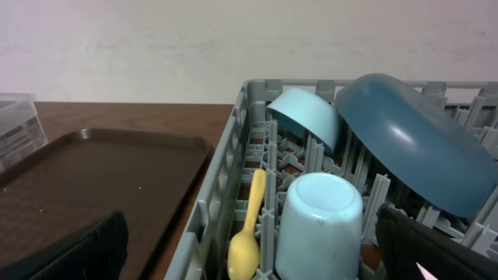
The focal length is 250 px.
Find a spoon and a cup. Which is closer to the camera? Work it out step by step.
Spoon: at (244, 249), depth ≈ 24.4 cm
Cup: at (319, 244), depth ≈ 18.2 cm
Comparison: 18.2 < 24.4
Closer: cup
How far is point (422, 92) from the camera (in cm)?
44.6
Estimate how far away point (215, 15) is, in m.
0.532
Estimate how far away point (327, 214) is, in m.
0.177
